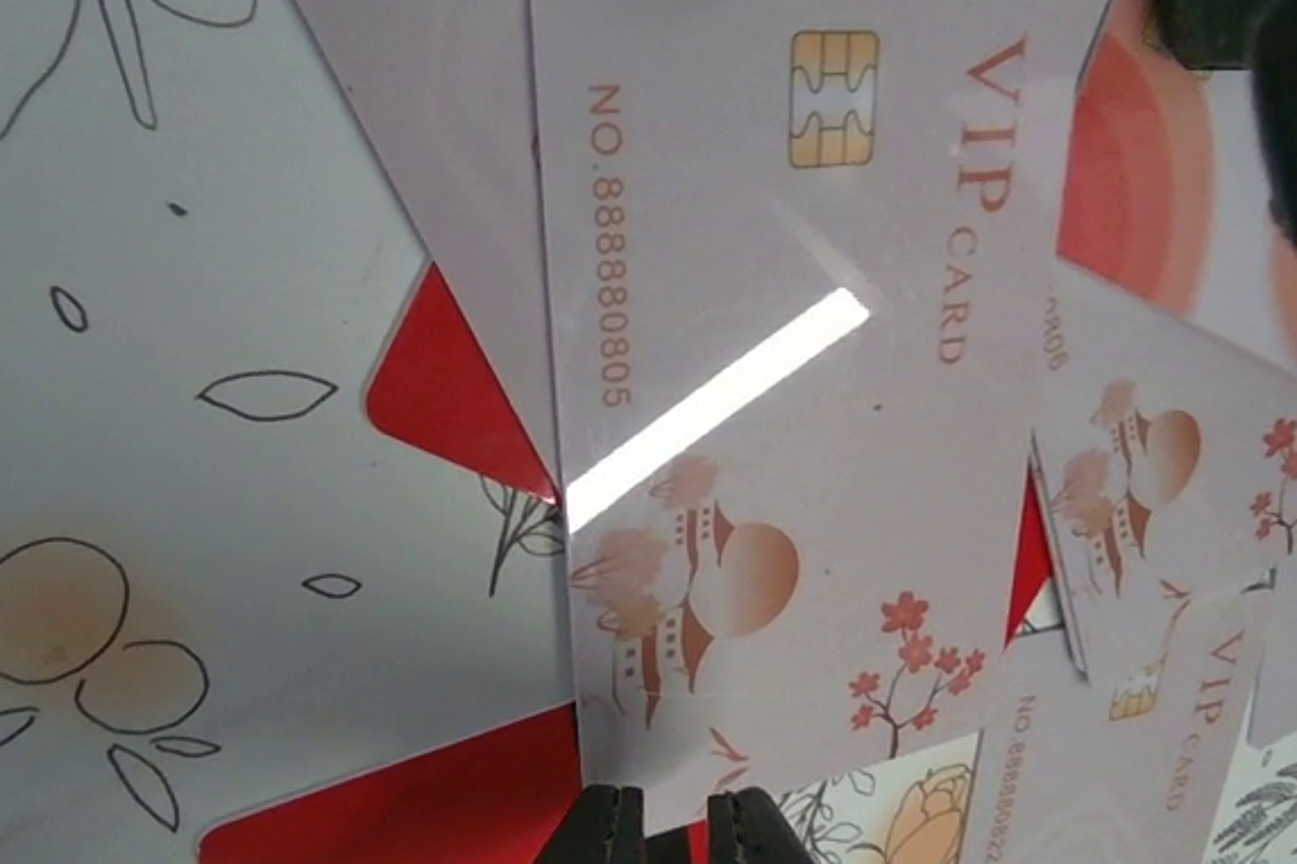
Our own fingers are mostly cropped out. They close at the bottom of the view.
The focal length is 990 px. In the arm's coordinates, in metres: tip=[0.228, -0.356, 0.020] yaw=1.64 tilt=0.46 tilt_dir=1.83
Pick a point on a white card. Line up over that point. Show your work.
White card: at (808, 141)
Going straight down, the gripper lands at: (635, 777)
Offset right in the picture ≈ 0.018 m
Offset up in the picture ≈ 0.063 m
Picture right, in the arm's axes = (cos(yaw), sin(yaw)) = (cos(1.64), sin(1.64)) = (-0.069, 0.998)
Picture up, in the arm's axes = (-sin(yaw), cos(yaw)) = (-0.998, -0.069)
Move = offset right × picture right + offset up × picture up = 0.018 × (-0.069, 0.998) + 0.063 × (-0.998, -0.069) = (-0.064, 0.014) m
Goal = tip + move = (0.228, -0.356) + (-0.064, 0.014) = (0.164, -0.342) m
Length of the move = √((-0.064)² + 0.014²) = 0.066 m
Lined up before moving (within 0.02 m)? 0.066 ≥ 0.02, so no
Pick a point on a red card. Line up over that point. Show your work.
Red card: at (434, 395)
Going straight down, the gripper lands at: (635, 777)
Offset right in the picture ≈ -0.017 m
Offset up in the picture ≈ 0.043 m
Picture right, in the arm's axes = (cos(yaw), sin(yaw)) = (cos(1.64), sin(1.64)) = (-0.069, 0.998)
Picture up, in the arm's axes = (-sin(yaw), cos(yaw)) = (-0.998, -0.069)
Move = offset right × picture right + offset up × picture up = -0.017 × (-0.069, 0.998) + 0.043 × (-0.998, -0.069) = (-0.042, -0.020) m
Goal = tip + move = (0.228, -0.356) + (-0.042, -0.020) = (0.186, -0.376) m
Length of the move = √((-0.042)² + (-0.020)²) = 0.047 m
Lined up before moving (within 0.02 m)? 0.047 ≥ 0.02, so no
